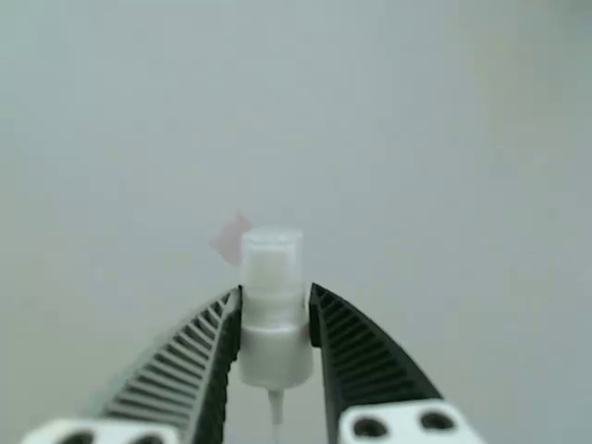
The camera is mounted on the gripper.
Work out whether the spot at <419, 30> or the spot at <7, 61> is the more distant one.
The spot at <419, 30>
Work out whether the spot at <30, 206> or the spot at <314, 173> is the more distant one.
The spot at <314, 173>
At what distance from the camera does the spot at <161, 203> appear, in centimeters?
49.8 centimetres
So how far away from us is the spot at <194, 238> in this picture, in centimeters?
51.8 centimetres
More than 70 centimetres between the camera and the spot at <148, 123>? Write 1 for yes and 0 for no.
0
